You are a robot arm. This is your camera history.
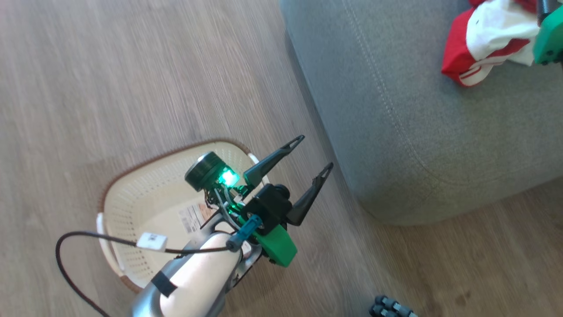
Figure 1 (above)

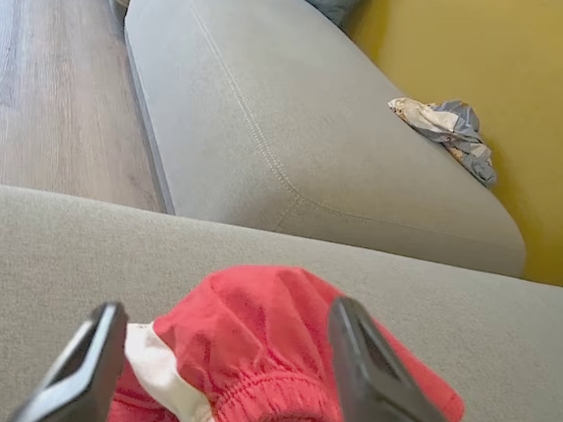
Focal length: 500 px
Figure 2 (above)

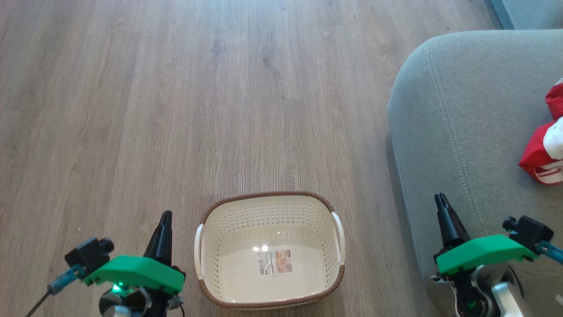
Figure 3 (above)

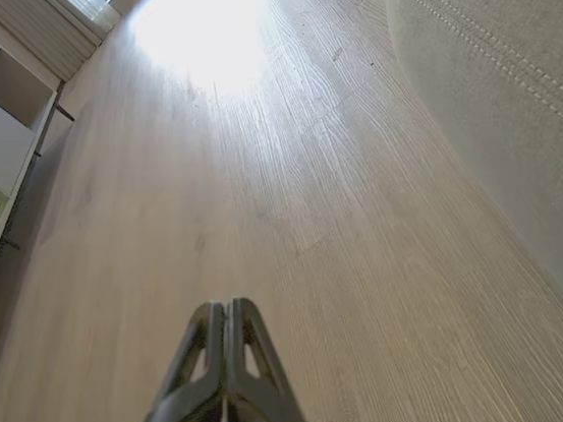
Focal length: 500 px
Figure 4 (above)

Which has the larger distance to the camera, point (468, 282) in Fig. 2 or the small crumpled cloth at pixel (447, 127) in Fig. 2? The small crumpled cloth at pixel (447, 127) in Fig. 2
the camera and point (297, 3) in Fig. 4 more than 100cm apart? Yes
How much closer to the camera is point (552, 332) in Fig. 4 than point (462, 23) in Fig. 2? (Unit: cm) 62.0cm
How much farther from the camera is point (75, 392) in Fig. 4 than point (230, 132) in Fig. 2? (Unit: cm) 27.5cm
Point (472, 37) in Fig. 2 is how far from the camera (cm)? 110.5cm
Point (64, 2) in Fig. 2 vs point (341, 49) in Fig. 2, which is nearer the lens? Point (341, 49) in Fig. 2
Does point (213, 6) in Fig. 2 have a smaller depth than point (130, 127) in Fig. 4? Yes
